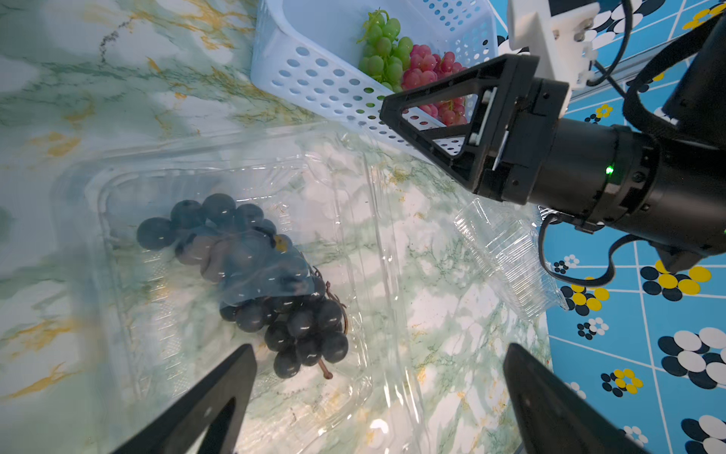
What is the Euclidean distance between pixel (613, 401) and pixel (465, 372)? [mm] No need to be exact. 502 millimetres.
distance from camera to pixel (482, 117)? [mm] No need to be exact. 136 millimetres.
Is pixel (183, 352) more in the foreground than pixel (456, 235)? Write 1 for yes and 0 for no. 1
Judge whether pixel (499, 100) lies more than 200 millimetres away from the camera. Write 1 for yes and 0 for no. 0
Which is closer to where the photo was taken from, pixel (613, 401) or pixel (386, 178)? Pixel (386, 178).
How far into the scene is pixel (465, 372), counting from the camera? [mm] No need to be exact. 374 millimetres.
